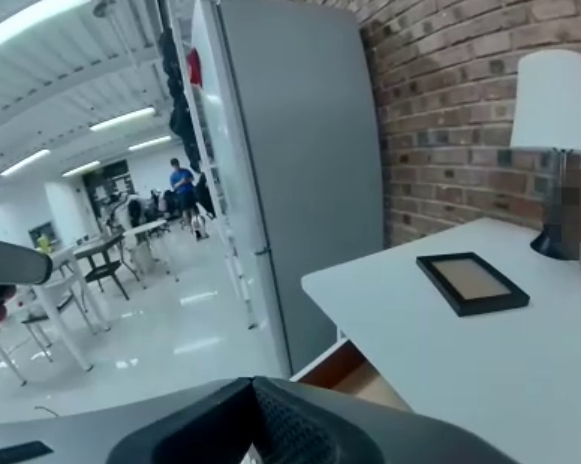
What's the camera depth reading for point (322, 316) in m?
From where the picture was taken, point (322, 316) is about 0.895 meters away.
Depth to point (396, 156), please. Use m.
The estimated depth of point (396, 156) from the camera is 0.852 meters.
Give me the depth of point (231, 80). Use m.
Looking through the camera, point (231, 80) is about 0.590 meters away.
